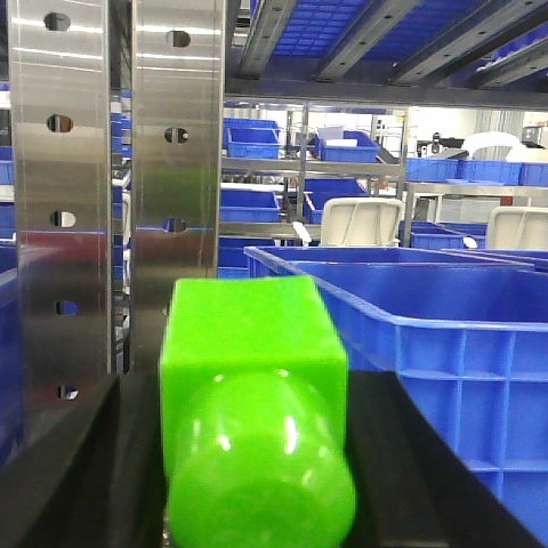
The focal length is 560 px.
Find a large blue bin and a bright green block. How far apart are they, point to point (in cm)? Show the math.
Large blue bin: pixel (459, 344), depth ≈ 27.6 cm
Bright green block: pixel (250, 377), depth ≈ 8.9 cm
Difference across the image ≈ 10.8 cm
Depth difference = 27.6 - 8.9 = 18.7 cm
Total distance = sqrt(difference across the image^2 + depth difference^2) = sqrt(10.8^2 + 18.7^2) = 21.6 cm
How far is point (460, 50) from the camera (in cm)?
82.8
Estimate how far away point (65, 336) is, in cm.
28.1
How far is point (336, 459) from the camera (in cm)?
8.2
